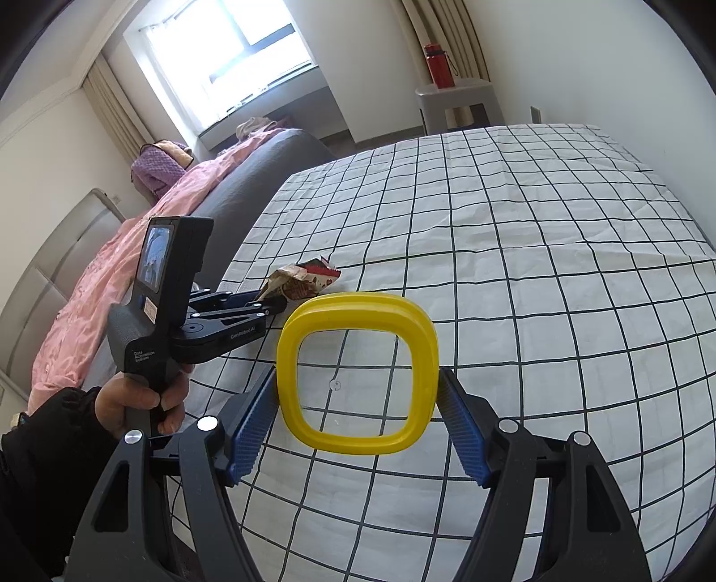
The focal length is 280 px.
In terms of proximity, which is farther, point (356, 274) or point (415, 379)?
point (356, 274)

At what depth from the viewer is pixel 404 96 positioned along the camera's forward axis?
4.894 feet

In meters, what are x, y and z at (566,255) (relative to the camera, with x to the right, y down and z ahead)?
(0.189, -0.040, 0.196)

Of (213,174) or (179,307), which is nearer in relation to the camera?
(179,307)

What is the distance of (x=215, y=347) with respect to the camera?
0.566ft

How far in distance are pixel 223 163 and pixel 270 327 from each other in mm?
881

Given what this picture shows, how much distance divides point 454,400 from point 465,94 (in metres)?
1.008

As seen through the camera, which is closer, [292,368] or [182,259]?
[292,368]

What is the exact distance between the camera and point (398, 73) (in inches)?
53.31

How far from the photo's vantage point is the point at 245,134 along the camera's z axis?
1881 mm

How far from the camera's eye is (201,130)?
2032mm

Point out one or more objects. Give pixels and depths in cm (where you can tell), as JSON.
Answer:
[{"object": "pink blanket", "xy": [112, 268]}, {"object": "wrapper", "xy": [309, 279], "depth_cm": 26.5}, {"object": "square yellow lid", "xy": [358, 305], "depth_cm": 9.8}]

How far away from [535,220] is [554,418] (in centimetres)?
20.0

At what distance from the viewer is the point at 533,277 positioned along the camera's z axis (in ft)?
0.653

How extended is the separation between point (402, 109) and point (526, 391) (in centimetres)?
199.9

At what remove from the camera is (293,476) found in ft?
0.554

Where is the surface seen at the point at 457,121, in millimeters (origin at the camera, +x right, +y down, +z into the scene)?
(369, -663, 824)

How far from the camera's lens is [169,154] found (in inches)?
57.87
